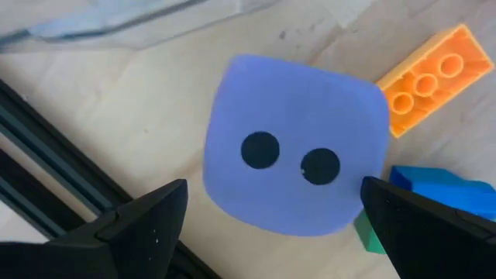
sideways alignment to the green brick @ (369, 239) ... 7.1 cm right
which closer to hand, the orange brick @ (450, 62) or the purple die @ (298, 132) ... the purple die
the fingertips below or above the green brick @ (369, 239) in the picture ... above
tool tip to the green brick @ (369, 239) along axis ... 4.0 cm
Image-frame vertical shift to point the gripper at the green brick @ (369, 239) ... down
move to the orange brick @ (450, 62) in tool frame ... 10.3 cm right, 5.0 cm up, 5.2 cm forward
